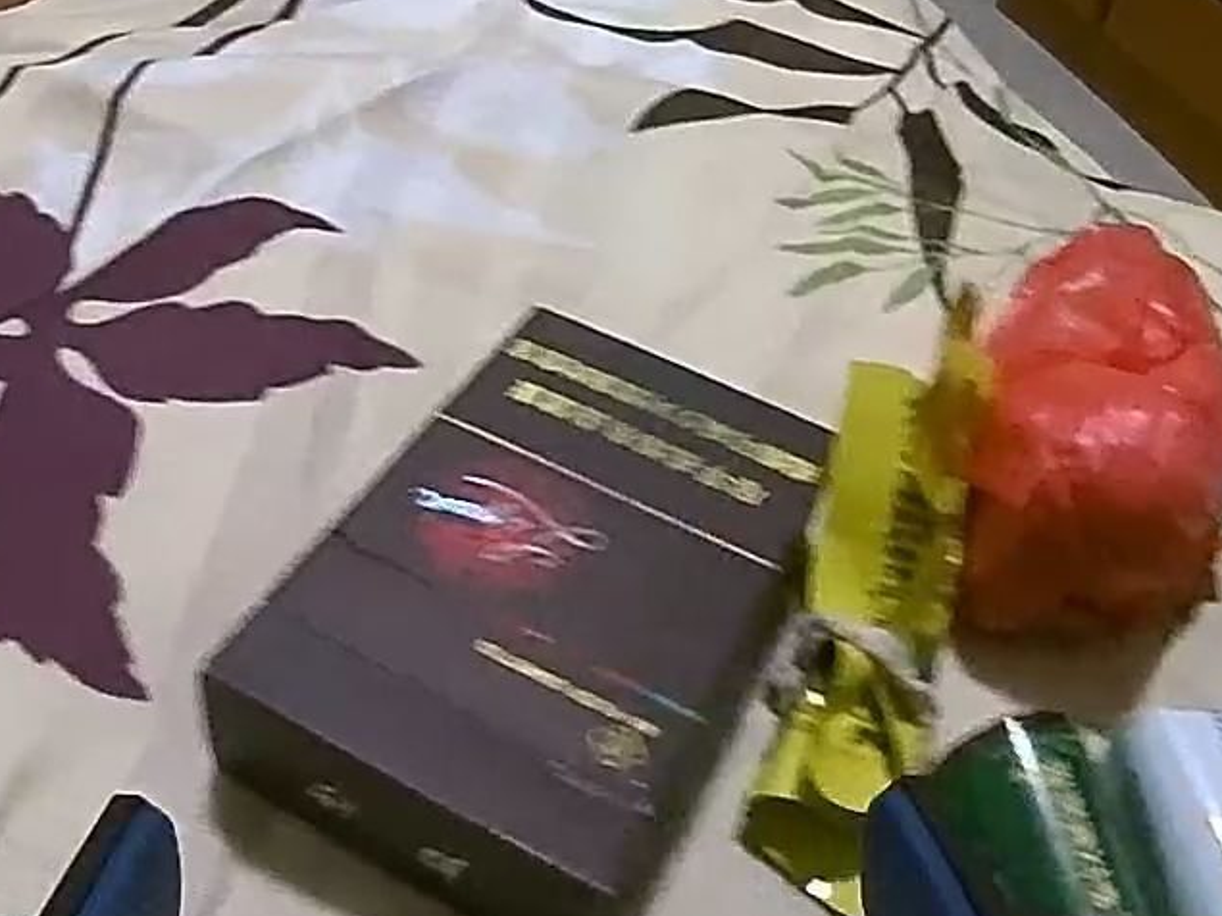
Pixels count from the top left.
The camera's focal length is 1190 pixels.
Q: Where is the yellow-gold wrapper relative to the dark brown box at (522, 609) in the image, left or right?
A: Right.
Q: With an aperture of 10 cm, is the gripper too narrow for the dark brown box at (522, 609)?
A: No.
